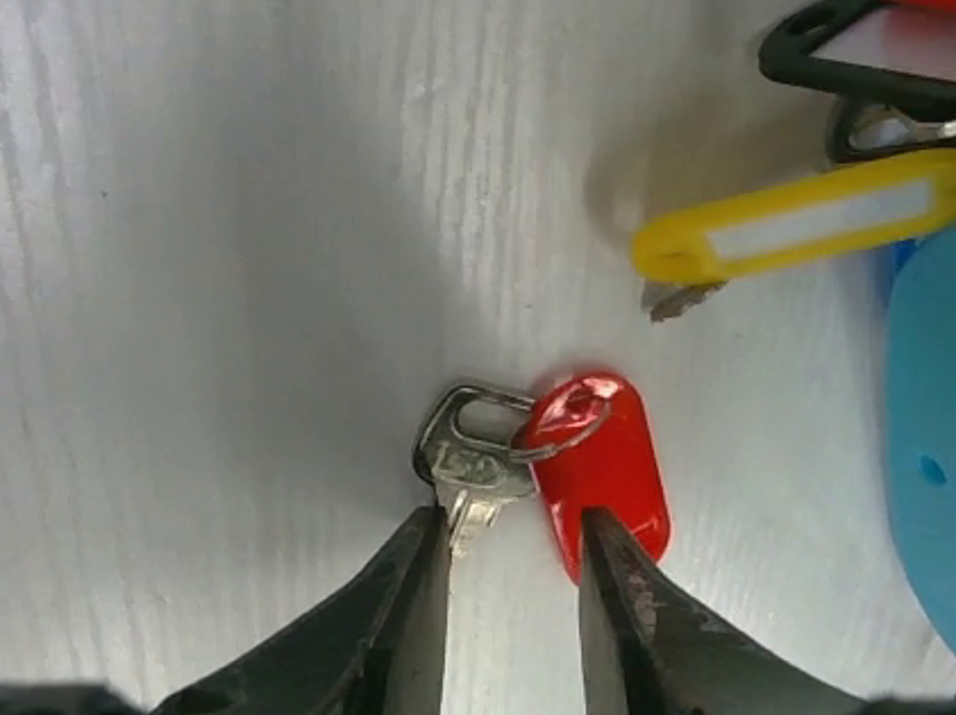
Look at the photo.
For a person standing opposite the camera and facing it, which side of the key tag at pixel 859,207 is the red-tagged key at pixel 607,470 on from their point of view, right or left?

Right.

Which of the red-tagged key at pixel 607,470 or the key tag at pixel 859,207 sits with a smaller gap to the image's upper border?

The key tag.

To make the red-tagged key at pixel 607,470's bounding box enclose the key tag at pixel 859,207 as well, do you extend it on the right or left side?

Right.

